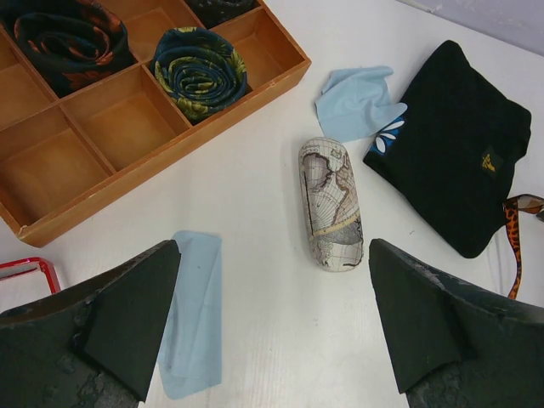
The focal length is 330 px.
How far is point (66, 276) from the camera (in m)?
0.300
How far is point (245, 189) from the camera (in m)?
0.375
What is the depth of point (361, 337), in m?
0.374
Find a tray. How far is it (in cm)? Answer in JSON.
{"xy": [127, 133], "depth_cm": 34.6}
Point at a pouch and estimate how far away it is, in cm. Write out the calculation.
Pixel: (459, 144)
Opposite edges: (402, 97), (508, 195)
Span in the image = sqrt((508 - 402)**2 + (195 - 97)**2) = 144 px
Physical span ~ 21.7 cm
Distance from the camera = focal length * physical span / span in the image = 330 * 21.7 / 144 = 49.7 cm
